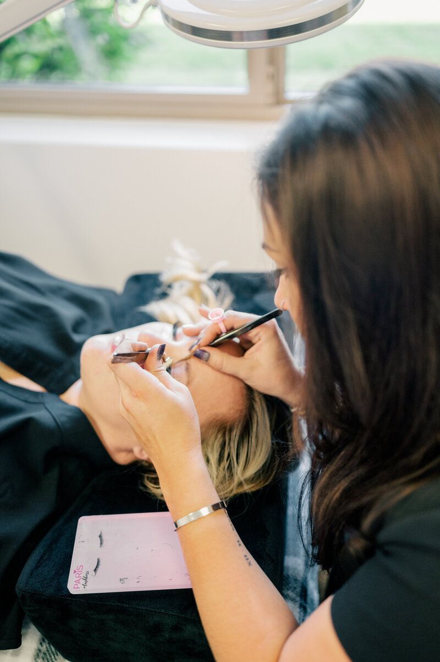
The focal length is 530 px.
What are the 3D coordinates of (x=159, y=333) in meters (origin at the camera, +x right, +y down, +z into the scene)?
(-0.13, 0.01, 1.15)

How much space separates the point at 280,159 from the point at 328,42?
1990mm

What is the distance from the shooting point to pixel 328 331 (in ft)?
2.12

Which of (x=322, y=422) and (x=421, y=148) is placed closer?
(x=421, y=148)

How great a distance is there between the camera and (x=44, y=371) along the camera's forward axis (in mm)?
1230

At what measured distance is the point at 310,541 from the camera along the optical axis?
3.16 ft

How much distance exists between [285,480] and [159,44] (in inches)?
83.8

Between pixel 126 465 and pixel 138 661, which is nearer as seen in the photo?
pixel 138 661

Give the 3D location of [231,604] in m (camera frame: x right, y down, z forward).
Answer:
(0.02, 0.37, 0.72)

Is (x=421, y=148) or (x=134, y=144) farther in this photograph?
(x=134, y=144)

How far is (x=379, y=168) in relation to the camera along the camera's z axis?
0.55 metres

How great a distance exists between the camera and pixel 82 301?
1.50 metres

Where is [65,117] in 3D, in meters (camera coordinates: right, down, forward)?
(-0.57, -0.79, 1.96)

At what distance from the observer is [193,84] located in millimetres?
1938

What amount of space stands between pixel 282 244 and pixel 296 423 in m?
0.39

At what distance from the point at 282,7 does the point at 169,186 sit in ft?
3.62

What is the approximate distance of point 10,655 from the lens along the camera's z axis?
104 cm

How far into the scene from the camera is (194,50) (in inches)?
93.4

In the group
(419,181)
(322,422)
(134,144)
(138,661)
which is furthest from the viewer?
(134,144)

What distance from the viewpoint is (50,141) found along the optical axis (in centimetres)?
176

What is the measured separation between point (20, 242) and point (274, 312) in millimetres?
1328

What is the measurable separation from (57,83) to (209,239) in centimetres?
84

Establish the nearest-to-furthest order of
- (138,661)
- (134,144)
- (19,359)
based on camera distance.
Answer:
(138,661)
(19,359)
(134,144)
